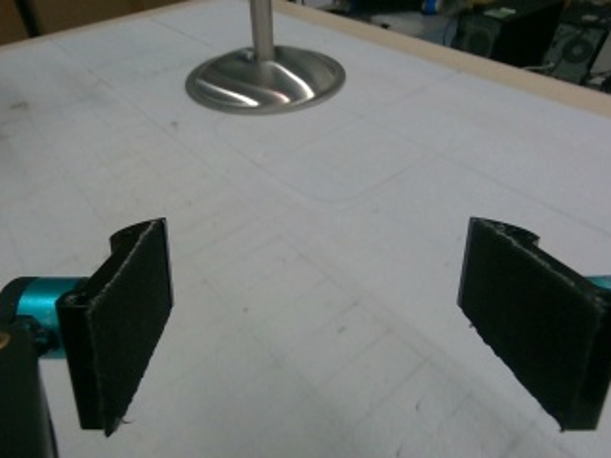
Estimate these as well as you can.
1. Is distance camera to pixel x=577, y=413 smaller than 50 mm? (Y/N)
N
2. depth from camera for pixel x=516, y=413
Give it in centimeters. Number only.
15.7
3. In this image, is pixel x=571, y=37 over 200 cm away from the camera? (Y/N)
N
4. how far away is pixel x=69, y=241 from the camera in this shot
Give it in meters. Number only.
0.224
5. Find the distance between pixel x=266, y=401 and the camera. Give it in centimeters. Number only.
15.8
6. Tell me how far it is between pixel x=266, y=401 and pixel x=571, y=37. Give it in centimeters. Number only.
166.7
